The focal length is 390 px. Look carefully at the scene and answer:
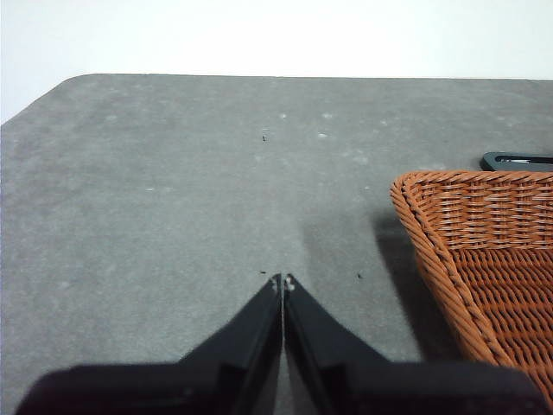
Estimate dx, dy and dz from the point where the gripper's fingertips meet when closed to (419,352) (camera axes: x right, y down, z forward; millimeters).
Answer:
(85, 63, 113)

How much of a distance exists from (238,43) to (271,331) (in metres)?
0.672

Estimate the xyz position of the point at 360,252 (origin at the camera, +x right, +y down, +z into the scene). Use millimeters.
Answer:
(64, 37, 322)

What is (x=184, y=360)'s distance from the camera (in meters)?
0.080

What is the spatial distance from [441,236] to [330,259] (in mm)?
89

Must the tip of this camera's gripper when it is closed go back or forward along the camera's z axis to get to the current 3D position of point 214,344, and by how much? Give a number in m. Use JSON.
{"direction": "back", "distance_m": 0.047}

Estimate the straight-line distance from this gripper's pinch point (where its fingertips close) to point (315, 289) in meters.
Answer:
0.160

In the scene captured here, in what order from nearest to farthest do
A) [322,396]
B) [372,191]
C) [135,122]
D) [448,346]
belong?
[322,396]
[448,346]
[372,191]
[135,122]

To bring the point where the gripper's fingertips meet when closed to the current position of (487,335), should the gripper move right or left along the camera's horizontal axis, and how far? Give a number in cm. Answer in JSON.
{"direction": "right", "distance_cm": 9.5}

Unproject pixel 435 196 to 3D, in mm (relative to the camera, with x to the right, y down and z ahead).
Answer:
(118, -9, 305)

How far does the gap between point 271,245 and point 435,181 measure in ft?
0.454

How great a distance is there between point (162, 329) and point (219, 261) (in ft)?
0.232

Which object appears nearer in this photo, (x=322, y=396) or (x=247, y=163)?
(x=322, y=396)

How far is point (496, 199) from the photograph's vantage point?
0.308 metres

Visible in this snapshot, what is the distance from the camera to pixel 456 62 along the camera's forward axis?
2.415ft

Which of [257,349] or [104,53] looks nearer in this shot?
[257,349]

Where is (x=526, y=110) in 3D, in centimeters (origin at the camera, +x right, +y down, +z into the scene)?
(37.9, -15.2, 61.4)

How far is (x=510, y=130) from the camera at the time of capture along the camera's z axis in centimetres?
54.9

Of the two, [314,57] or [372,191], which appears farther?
[314,57]

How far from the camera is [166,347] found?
0.243 meters

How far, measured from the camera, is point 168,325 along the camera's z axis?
0.256 meters

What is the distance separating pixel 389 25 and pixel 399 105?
0.565 ft

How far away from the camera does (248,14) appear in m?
0.661

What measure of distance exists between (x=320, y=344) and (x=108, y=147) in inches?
17.61

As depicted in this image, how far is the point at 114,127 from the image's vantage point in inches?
20.10

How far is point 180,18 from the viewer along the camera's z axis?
65.6 cm

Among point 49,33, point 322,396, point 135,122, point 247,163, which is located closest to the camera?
point 322,396
